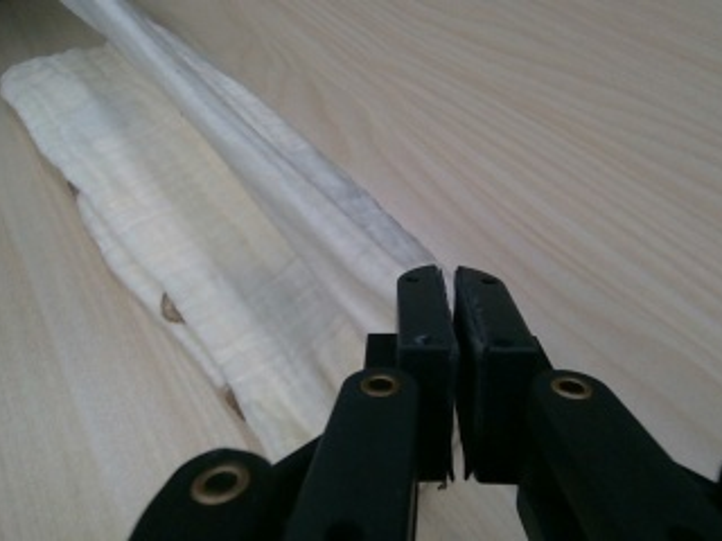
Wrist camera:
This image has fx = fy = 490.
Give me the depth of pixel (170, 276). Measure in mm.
189 mm

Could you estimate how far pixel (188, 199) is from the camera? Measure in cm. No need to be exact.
21 cm

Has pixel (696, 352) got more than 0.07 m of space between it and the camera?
Yes

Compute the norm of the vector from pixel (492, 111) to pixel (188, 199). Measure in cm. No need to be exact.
14 cm

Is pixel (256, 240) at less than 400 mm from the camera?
Yes

